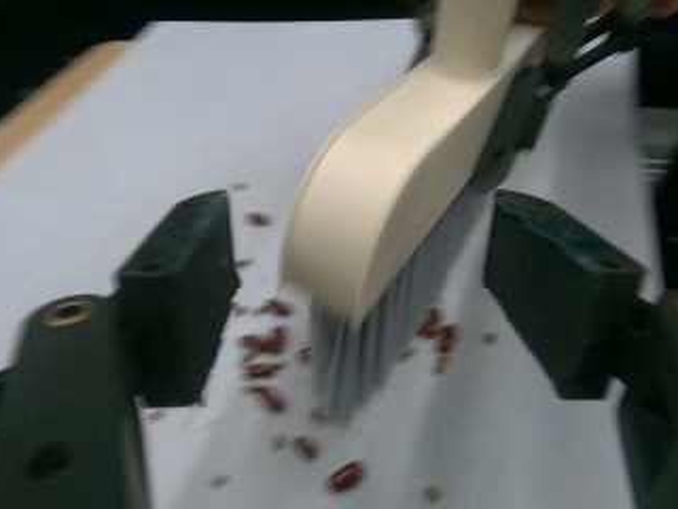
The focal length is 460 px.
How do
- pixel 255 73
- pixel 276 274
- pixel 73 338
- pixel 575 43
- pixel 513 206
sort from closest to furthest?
pixel 73 338 < pixel 513 206 < pixel 575 43 < pixel 276 274 < pixel 255 73

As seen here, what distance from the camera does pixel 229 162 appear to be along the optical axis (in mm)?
352

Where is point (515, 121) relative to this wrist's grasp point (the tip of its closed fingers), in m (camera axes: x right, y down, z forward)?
(0.053, -0.038, 0.041)

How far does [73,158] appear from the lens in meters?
0.391

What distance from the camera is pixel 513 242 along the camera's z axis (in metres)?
0.096

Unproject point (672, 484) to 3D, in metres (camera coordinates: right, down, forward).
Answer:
(0.043, 0.030, 0.060)

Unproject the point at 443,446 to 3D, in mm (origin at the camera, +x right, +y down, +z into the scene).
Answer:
(45, 83, 198)

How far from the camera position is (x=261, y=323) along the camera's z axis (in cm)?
25.2

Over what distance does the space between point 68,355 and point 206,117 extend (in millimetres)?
368

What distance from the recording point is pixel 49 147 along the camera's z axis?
409mm

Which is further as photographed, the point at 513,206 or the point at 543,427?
the point at 543,427

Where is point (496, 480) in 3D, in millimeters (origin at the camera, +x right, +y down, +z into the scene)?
(64, 92, 187)

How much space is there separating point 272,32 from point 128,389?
0.501m

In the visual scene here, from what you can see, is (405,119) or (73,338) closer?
(73,338)

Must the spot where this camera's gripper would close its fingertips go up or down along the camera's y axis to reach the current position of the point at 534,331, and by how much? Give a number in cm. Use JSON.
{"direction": "down", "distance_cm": 2.0}

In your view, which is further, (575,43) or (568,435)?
(568,435)

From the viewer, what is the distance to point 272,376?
231 mm

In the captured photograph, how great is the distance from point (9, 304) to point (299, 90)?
0.275m

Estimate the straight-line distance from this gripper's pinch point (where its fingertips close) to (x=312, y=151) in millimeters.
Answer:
250

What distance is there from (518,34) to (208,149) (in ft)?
0.894

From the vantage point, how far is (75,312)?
0.076 m

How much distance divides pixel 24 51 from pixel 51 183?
1.299 metres

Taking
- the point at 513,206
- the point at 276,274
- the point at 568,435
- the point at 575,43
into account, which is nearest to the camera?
the point at 513,206

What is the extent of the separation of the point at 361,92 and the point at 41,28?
1289 mm

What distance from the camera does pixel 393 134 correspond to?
4.39 inches

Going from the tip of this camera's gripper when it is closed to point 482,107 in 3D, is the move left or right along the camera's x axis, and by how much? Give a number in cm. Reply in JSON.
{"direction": "right", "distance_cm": 3.6}

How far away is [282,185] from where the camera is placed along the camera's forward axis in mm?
324
